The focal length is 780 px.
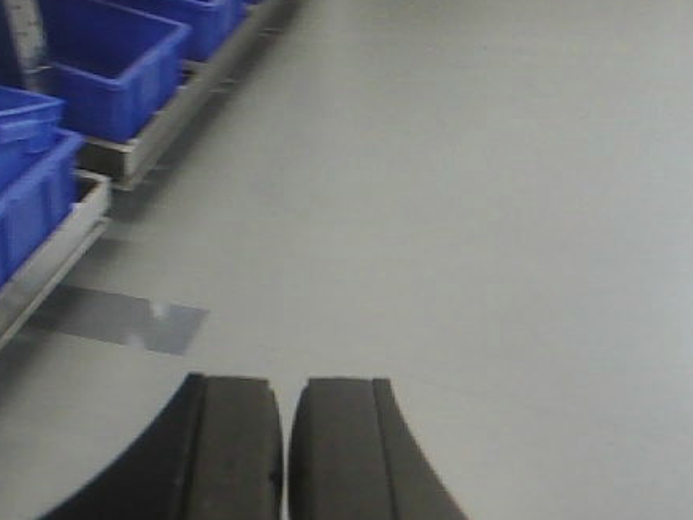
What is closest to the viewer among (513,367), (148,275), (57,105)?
(57,105)

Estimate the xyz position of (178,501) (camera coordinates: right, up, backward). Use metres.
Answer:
(-0.020, -0.029, -0.094)

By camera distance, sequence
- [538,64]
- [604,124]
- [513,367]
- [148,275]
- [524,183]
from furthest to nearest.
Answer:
[538,64]
[604,124]
[524,183]
[148,275]
[513,367]

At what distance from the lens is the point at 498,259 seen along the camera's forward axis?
5.761 feet

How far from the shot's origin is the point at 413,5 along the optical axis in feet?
10.194

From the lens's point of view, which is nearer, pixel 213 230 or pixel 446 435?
pixel 446 435

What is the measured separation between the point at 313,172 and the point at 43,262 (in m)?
0.938

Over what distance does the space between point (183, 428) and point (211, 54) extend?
1.970 metres

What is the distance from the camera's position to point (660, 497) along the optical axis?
4.134 ft

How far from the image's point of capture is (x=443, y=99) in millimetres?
2423

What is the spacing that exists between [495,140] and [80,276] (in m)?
1.176

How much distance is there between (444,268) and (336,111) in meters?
0.828

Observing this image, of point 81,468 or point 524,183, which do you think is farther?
point 524,183

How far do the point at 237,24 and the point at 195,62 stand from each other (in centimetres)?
29.9

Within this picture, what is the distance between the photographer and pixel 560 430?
1.364 metres

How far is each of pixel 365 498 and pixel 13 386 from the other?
1474 mm

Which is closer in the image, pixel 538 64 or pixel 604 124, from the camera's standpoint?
pixel 604 124

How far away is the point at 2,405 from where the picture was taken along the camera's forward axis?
1376 millimetres

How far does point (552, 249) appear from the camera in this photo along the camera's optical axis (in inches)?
70.13

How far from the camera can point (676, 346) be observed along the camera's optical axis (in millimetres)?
1529

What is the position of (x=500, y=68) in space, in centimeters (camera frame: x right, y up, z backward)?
(49.2, 62.0, -259.1)

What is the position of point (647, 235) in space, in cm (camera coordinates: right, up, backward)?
(66.3, 5.6, -182.2)

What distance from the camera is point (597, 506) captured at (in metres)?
1.242
